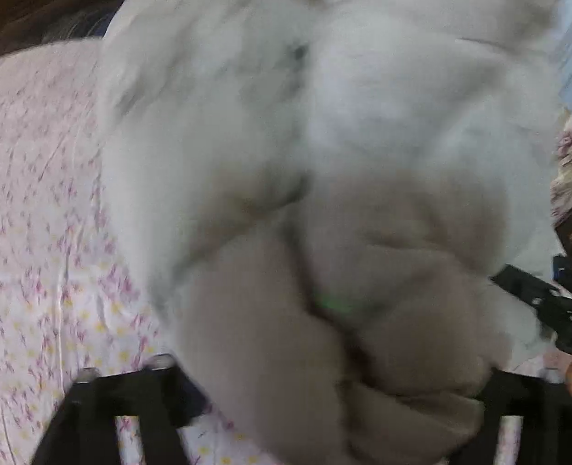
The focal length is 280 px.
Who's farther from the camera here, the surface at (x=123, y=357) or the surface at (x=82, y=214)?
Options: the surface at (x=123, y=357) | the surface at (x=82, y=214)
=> the surface at (x=82, y=214)
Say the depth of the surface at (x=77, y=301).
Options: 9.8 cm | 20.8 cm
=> 9.8 cm
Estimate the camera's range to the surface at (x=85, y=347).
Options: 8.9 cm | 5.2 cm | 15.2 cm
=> 8.9 cm
